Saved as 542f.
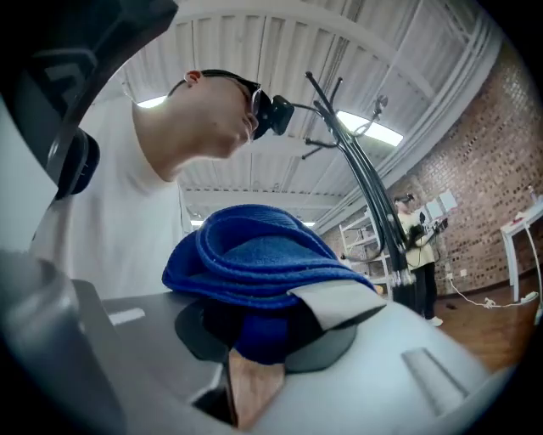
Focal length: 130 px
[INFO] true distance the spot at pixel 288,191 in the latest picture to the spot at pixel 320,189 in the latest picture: 0.87 m
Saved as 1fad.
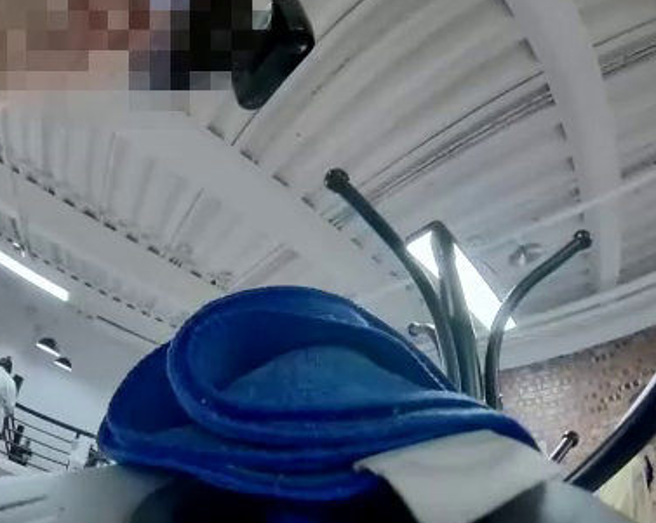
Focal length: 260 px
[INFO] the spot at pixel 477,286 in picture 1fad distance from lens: 1.26 m
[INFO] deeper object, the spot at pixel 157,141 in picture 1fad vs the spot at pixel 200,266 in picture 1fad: the spot at pixel 200,266 in picture 1fad
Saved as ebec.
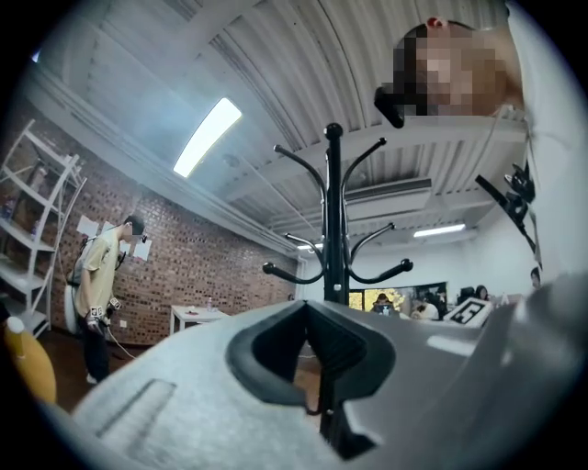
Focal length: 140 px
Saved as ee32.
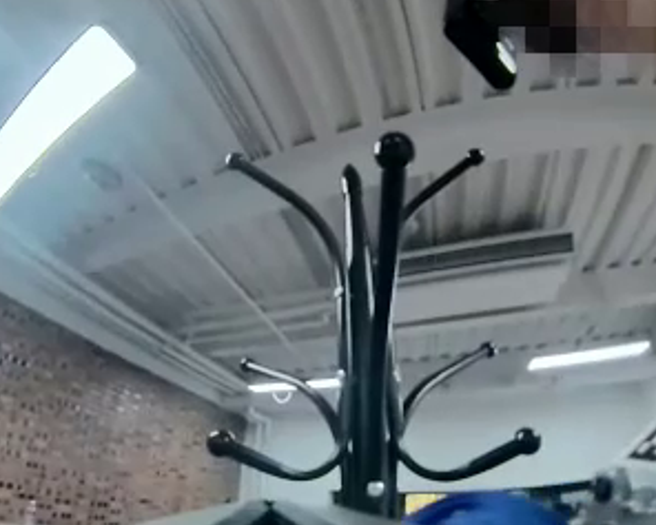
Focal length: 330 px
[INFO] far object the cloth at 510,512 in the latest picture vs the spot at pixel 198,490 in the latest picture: the spot at pixel 198,490 in the latest picture
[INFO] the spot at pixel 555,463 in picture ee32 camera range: 2.96 m
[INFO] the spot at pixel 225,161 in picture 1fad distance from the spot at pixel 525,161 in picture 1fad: 1.67 m
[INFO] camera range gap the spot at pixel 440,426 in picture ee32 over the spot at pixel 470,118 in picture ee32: 1.94 m
